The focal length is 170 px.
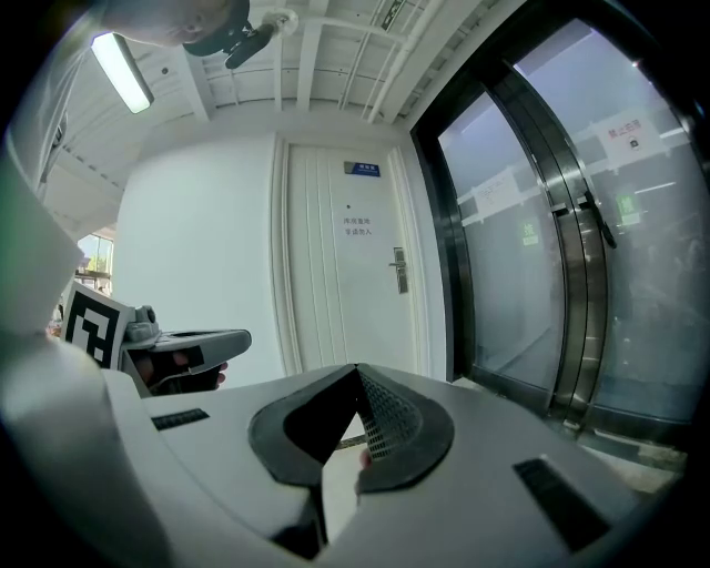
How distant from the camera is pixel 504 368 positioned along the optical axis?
846 millimetres

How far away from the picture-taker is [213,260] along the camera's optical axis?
80.4 cm

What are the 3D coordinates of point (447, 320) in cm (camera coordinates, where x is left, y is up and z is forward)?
(-71.9, -28.4, 121.5)

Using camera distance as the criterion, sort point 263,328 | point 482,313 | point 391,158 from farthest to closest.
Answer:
1. point 391,158
2. point 482,313
3. point 263,328

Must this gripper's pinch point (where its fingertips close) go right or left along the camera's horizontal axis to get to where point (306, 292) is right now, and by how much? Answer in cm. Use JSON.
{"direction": "left", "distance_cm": 29.5}

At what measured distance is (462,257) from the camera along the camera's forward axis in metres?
1.166

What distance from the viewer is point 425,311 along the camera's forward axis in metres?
1.160

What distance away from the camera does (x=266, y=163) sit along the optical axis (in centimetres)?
90.7

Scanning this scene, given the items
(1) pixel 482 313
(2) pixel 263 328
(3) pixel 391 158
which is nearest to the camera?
(2) pixel 263 328

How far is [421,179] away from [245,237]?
1411 millimetres

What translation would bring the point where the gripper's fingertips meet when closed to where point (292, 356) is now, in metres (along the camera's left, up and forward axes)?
(0.372, -0.376, 0.805)

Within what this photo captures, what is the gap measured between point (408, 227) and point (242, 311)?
1.224 meters

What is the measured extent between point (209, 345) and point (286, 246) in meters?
0.912

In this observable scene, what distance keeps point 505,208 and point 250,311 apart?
163.5 cm

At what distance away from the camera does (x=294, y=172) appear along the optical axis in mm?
998

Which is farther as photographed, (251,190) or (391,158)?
(391,158)

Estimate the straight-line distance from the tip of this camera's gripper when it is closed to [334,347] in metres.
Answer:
0.987

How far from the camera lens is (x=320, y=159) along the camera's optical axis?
105.2cm

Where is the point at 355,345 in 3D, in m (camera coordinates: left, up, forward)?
(0.006, -0.402, 1.058)

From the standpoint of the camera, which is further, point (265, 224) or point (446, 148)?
point (446, 148)

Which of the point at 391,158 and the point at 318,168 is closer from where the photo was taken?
the point at 318,168

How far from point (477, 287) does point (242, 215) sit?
5.395 feet

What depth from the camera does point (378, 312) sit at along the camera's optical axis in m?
1.114

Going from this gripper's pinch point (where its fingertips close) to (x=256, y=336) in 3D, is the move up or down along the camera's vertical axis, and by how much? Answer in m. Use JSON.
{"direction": "down", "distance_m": 0.249}

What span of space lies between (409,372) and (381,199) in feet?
4.346

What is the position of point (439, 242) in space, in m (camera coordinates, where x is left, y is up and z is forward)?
(-0.664, 0.333, 1.235)

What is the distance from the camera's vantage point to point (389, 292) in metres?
1.145
